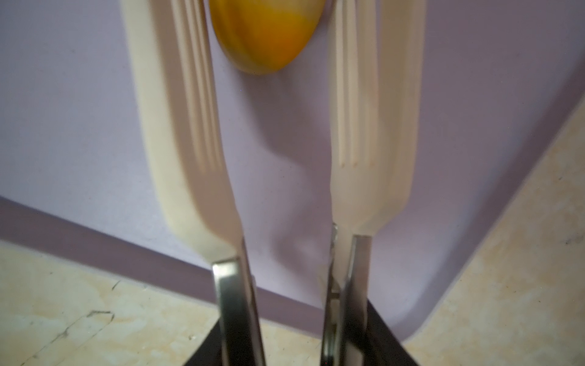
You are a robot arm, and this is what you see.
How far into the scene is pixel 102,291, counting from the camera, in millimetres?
108 millimetres.

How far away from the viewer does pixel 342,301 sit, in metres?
0.066 metres.

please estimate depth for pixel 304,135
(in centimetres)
10.4 centimetres.

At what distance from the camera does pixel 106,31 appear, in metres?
0.079 metres.

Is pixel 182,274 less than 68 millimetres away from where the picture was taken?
No.

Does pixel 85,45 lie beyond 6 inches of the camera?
No.

